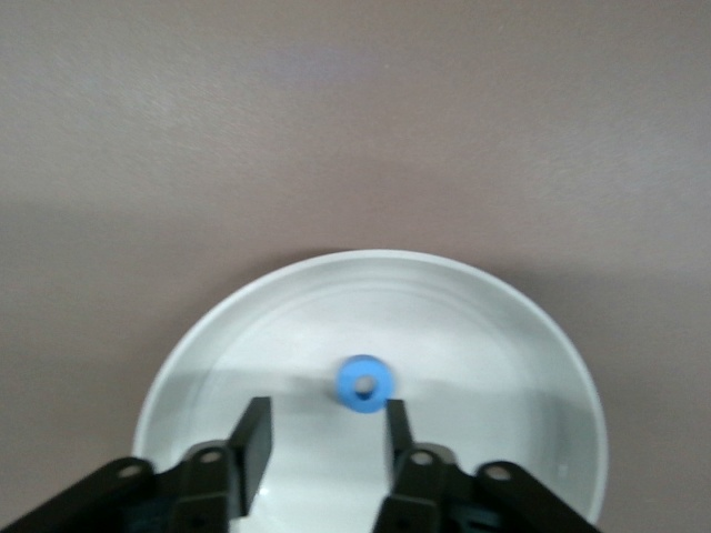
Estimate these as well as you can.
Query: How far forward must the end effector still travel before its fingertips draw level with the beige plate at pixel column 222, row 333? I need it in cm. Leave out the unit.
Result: 1.5
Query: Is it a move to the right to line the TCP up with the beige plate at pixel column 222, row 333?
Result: no
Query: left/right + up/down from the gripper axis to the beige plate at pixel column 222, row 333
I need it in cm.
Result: left 4.4 and up 3.2
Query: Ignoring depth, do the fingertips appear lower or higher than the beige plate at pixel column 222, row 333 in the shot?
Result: lower
